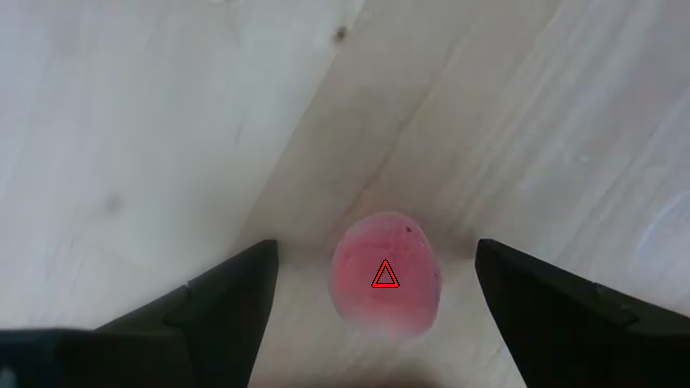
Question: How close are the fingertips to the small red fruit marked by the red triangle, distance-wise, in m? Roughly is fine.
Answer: Approx. 0.02 m

